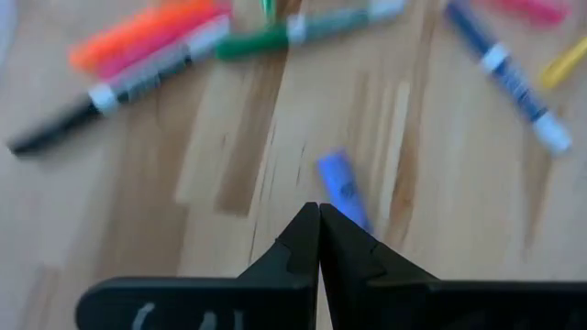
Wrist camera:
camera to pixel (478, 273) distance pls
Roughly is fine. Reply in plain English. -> The distance from the camera to pixel (478, 273) is 20 centimeters.
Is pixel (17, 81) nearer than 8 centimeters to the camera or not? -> no
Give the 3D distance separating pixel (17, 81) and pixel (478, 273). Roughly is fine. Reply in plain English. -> Going straight from pixel (17, 81) to pixel (478, 273) covers 31 centimeters.
